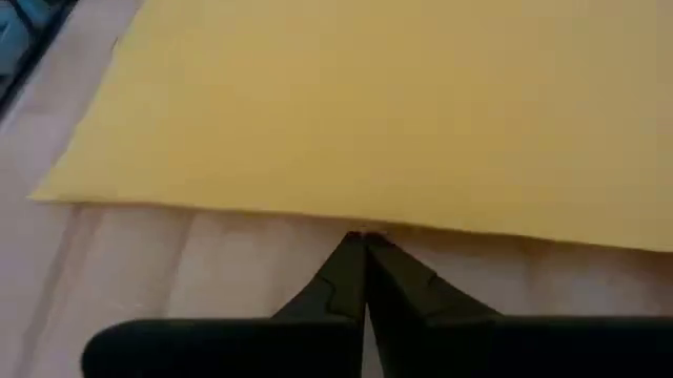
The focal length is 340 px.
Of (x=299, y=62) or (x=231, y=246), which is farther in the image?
(x=299, y=62)

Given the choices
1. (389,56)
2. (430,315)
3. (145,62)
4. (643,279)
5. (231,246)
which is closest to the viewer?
(430,315)

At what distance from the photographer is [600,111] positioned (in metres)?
0.12

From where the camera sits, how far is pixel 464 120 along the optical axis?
5.03 inches

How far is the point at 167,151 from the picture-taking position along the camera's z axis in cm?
14.9

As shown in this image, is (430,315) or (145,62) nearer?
(430,315)

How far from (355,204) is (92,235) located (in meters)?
0.11

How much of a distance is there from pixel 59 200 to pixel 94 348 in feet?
0.49

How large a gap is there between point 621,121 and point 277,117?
0.13 metres

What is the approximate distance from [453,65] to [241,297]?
12.0 centimetres

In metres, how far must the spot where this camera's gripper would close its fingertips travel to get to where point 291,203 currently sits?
0.04

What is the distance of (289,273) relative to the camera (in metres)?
0.11

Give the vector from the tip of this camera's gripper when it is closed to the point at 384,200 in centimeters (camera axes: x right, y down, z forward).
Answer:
(0.6, -1.5, 1.0)

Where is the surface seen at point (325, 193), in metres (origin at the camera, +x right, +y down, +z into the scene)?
(-0.004, 0.001, 0.125)

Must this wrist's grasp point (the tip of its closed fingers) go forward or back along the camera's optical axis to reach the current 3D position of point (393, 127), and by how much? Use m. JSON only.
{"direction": "forward", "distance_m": 0.023}

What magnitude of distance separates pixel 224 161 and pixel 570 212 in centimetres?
12.5

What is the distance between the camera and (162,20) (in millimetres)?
193

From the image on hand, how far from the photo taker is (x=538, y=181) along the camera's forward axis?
0.369ft

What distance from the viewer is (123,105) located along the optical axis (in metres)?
0.17

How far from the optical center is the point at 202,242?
0.13 m

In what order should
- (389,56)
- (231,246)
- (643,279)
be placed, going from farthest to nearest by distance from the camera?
1. (389,56)
2. (231,246)
3. (643,279)

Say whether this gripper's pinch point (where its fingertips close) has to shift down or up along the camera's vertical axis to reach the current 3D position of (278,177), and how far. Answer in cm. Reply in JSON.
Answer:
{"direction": "up", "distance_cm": 2.4}

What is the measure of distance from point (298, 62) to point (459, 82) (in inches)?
2.81

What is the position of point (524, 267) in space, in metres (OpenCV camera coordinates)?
(0.056, 0.023, 0.102)

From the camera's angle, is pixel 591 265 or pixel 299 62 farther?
pixel 299 62

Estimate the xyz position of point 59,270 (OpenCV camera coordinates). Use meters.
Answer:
(-0.109, 0.031, 0.134)

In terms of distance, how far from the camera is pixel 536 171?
11.4 cm
